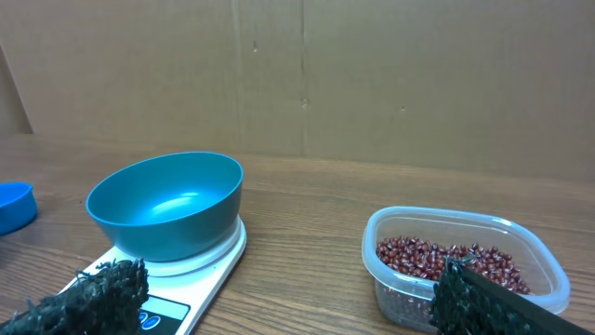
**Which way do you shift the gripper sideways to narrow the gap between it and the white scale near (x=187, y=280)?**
left

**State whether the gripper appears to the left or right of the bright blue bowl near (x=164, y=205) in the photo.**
right

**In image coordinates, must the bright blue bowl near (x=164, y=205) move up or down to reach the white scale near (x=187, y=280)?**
down

